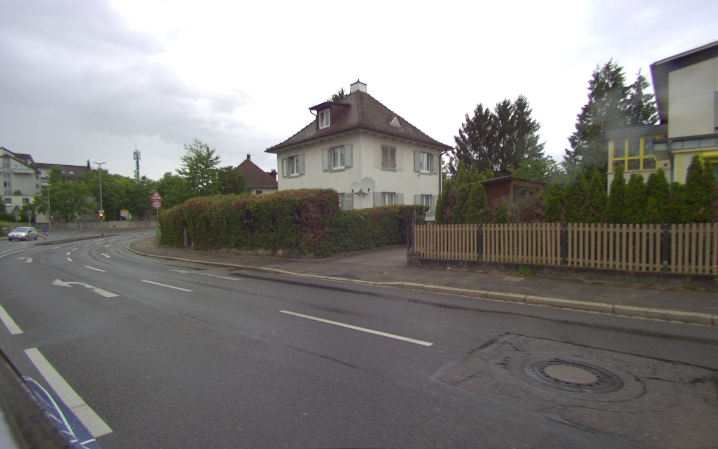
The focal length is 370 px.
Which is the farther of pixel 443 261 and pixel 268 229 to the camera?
pixel 268 229

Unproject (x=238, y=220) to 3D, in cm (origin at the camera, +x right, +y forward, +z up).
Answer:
(-511, 1664, 13)

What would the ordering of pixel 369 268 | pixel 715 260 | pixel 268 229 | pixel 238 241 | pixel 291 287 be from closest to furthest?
pixel 715 260
pixel 369 268
pixel 291 287
pixel 268 229
pixel 238 241

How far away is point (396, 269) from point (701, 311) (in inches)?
263

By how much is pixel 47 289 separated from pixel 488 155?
45635 mm

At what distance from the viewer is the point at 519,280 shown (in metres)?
8.49

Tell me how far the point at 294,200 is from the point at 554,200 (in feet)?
28.3

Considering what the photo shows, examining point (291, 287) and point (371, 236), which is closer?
point (291, 287)

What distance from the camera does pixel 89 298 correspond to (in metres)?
8.19

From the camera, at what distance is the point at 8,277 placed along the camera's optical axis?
41.1ft

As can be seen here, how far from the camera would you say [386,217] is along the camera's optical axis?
17055 mm

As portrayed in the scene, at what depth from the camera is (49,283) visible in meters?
10.7

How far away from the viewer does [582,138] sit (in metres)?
37.5

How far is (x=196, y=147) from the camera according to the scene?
31.3m

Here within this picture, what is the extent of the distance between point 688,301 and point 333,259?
9.98 metres

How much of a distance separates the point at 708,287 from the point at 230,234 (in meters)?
16.5

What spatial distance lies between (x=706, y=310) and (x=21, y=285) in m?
15.2

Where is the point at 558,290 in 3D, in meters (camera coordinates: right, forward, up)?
(4.05, 7.37, -1.30)

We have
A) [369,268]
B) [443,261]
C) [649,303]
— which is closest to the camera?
[649,303]

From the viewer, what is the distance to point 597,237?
8.76m

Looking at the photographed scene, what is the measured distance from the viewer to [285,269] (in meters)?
12.2

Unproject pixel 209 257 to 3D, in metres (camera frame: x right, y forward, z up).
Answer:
(-6.75, 17.47, -1.59)

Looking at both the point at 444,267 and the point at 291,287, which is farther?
the point at 291,287
